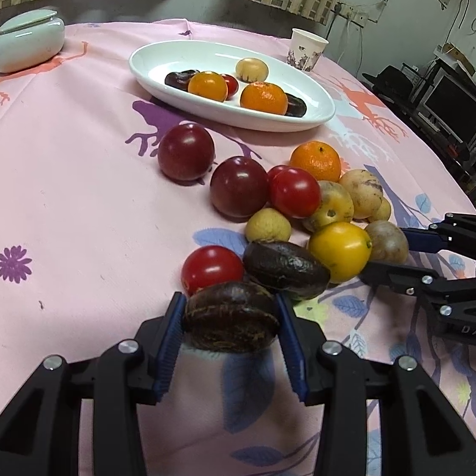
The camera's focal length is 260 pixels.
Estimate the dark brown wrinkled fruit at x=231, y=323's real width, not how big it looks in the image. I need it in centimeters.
Approximately 3.9 centimeters.
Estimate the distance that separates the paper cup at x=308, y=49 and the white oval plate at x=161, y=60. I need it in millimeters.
Approximately 267 millimeters.
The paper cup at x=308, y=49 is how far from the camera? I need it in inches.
Approximately 14.6 inches.
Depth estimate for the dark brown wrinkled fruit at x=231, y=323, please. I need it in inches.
Approximately 3.9 inches.
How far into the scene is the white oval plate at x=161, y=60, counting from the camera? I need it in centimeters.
Approximately 28.4 centimeters.
